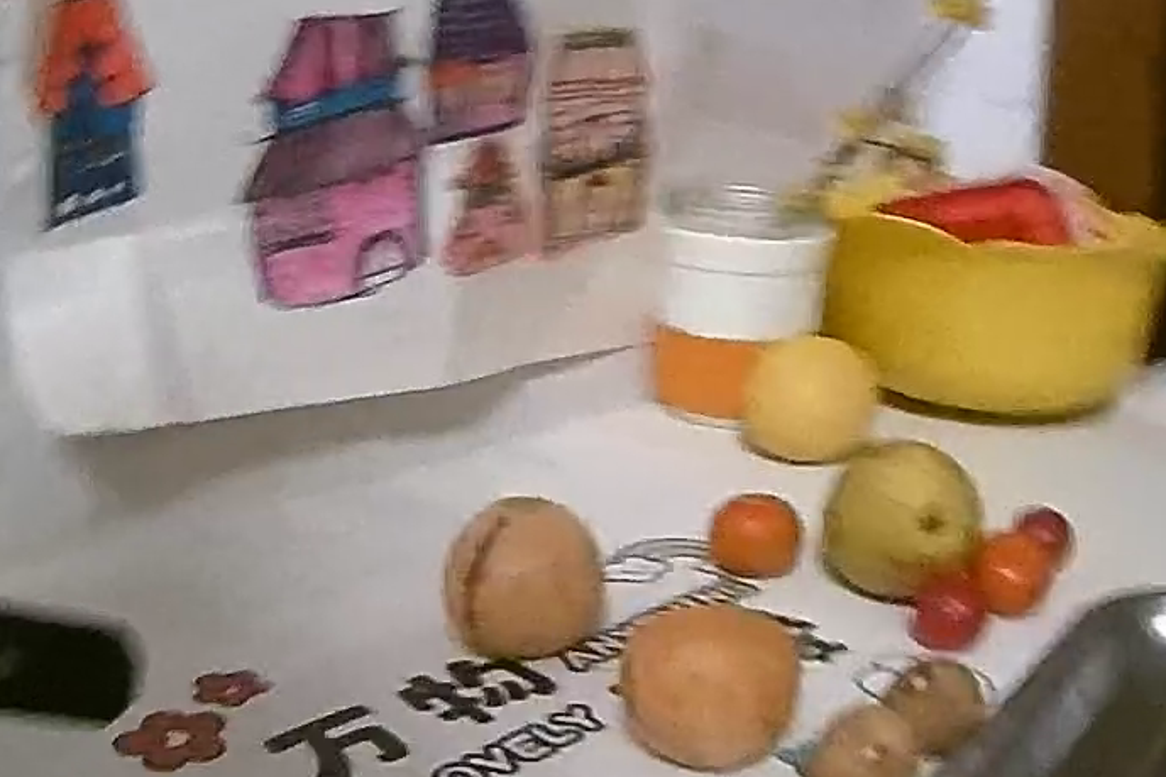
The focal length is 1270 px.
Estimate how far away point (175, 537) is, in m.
0.446
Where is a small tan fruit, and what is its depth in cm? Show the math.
Pixel: (525, 576)
Edge pixels: (523, 498), (523, 659)
Apparent span = 659 - 498 = 161 px
Real span: about 4.8 cm
Distance from the camera = focal length * real span / apparent span = 1270 * 4.8 / 161 = 37.9 cm
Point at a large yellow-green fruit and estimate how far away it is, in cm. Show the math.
Pixel: (901, 522)
Edge pixels: (867, 593), (938, 450)
Apparent span = sqrt((938 - 867)^2 + (593 - 450)^2) = 160 px
Real span: about 5.3 cm
Distance from the camera = focal length * real span / apparent span = 1270 * 5.3 / 160 = 42.1 cm
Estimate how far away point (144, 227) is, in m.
0.418
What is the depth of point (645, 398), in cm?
63.4
